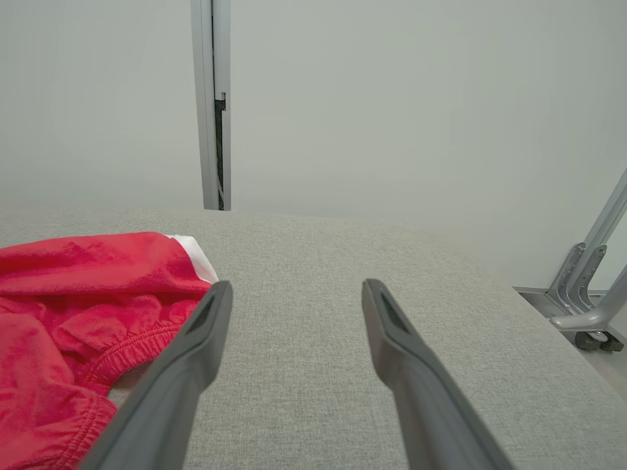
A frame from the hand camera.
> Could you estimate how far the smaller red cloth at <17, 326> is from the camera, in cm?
That's 17.6 centimetres.
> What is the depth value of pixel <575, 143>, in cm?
It's 71.3 centimetres away.
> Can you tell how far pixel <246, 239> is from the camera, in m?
Close to 0.366 metres.
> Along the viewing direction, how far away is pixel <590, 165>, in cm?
Pixel <590, 165> sits about 74.4 centimetres away.
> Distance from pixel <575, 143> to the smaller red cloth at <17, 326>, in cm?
Just about 95.2 centimetres.
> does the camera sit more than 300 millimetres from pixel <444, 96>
Yes.
